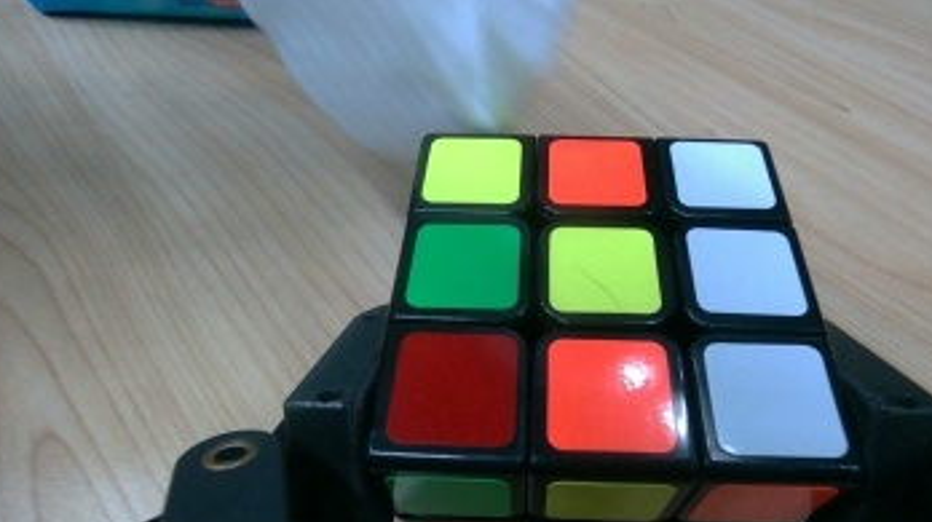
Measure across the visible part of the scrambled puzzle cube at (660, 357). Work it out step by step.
Physical size ~ 5.5 cm
Edge pixels: (383, 351), (830, 361)
Apparent size = sqrt((830 - 383)**2 + (361 - 351)**2) = 447 px
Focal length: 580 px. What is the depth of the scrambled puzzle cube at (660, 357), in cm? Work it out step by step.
Depth = focal length * physical size / apparent size = 580 * 5.5 / 447 = 7.1 cm
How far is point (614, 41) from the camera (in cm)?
26.0
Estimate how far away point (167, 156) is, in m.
0.20
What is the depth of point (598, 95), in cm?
23.3
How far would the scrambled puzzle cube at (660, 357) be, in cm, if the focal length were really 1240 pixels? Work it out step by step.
Depth = focal length * physical size / apparent size = 1240 * 5.5 / 447 = 15.3 cm
